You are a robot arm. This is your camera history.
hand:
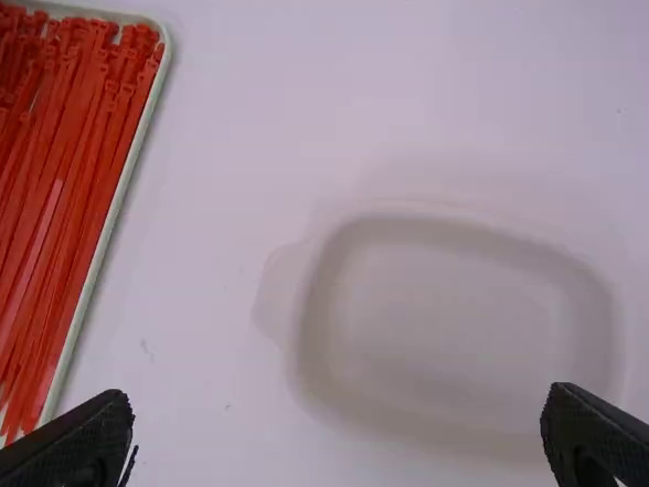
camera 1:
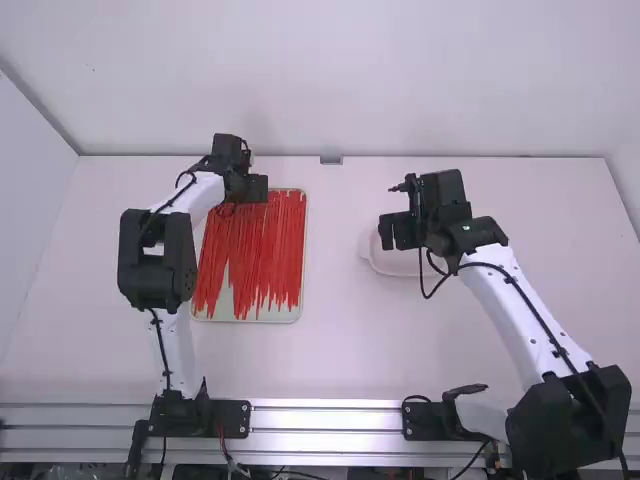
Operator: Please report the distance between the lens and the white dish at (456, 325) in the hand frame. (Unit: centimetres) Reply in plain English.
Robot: Around 28.4 cm.
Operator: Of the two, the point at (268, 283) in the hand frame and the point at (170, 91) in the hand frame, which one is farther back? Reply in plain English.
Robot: That would be the point at (170, 91) in the hand frame.
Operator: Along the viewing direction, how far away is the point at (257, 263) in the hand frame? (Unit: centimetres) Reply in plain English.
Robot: About 31.4 cm.
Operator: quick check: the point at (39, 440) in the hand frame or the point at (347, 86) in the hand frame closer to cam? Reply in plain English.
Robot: The point at (39, 440) in the hand frame, by the look of it.
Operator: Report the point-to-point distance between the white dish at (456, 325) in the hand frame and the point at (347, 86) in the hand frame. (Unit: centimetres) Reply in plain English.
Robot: Best guess: 19.5 cm.
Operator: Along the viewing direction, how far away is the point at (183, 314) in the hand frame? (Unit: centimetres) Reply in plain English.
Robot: 31.4 cm, roughly.
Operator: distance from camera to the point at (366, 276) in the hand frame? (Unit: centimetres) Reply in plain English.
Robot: Around 29.8 cm.
